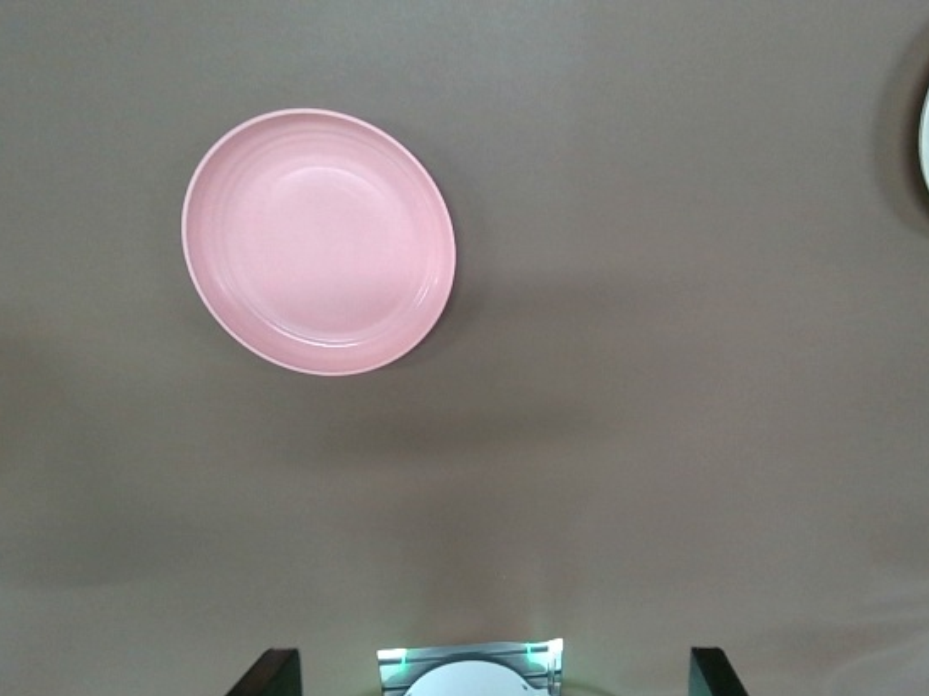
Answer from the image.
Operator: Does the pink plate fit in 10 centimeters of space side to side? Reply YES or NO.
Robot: NO.
